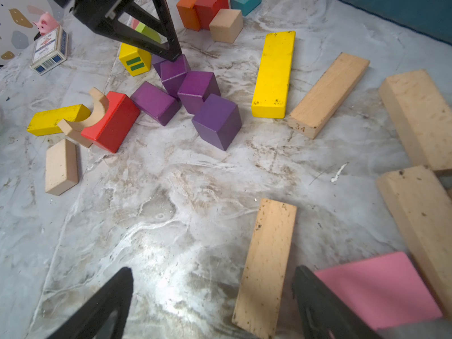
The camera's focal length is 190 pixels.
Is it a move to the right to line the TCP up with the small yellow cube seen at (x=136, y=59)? No.
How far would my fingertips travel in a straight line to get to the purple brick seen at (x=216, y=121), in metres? 0.105 m.
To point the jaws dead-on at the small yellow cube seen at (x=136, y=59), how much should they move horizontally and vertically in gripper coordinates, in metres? 0.102 m to the left / 0.096 m up.
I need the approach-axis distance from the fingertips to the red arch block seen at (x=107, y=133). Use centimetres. 13.3 cm.
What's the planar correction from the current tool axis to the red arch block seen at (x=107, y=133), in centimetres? 11.5 cm to the left / 2.8 cm up.
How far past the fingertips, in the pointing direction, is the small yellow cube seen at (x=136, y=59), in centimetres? 21.3 cm.
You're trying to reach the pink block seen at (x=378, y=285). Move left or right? Right.
